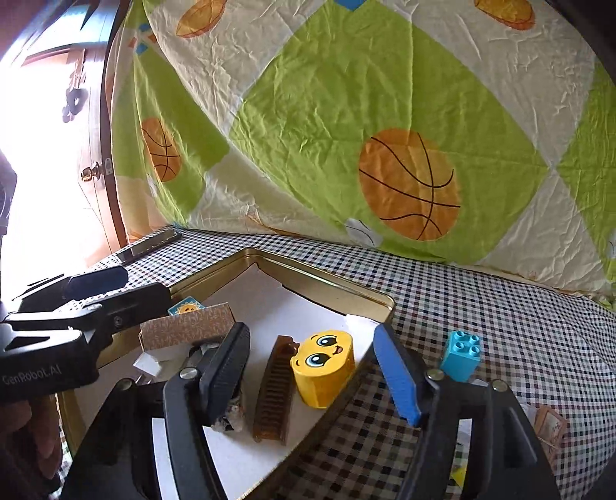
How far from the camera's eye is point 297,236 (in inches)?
17.30

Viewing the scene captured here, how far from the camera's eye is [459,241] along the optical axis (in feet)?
0.99

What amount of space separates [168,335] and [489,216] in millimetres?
399

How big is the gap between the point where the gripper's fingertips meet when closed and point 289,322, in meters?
0.12

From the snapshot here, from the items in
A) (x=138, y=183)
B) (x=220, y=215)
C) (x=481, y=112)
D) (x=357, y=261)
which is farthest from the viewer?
(x=138, y=183)

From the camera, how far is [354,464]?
11.7 centimetres

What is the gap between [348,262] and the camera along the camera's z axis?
36.0 cm

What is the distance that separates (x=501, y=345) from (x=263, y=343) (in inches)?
10.48

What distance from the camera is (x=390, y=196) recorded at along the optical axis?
1.017ft

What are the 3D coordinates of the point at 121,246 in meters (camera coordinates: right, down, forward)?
(-0.623, -0.060, 0.596)

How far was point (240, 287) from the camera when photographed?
10.96 inches

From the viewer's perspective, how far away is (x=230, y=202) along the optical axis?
0.43 m

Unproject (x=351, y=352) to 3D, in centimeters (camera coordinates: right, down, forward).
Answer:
(3.1, 6.6, 16.8)

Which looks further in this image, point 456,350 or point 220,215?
point 220,215

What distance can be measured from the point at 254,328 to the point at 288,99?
1.039 ft

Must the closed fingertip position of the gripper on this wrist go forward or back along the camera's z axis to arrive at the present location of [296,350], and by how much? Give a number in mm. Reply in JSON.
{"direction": "forward", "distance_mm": 61}

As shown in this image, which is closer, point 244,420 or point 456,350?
point 244,420

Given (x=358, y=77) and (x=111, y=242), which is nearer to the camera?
(x=358, y=77)

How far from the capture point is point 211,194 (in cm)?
43.0

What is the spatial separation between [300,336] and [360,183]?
0.730 ft

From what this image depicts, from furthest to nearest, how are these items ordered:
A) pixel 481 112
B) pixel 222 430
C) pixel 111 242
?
1. pixel 111 242
2. pixel 481 112
3. pixel 222 430

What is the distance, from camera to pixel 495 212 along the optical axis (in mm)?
259

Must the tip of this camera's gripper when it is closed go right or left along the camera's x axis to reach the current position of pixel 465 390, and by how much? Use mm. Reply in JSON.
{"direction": "right", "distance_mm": 55}

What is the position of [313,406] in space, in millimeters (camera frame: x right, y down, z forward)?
(2, 104, 151)

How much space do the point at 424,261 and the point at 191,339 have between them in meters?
0.36

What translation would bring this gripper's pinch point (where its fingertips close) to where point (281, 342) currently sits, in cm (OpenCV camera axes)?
(-2.6, 3.1, 6.7)

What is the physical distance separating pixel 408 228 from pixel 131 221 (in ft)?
2.26
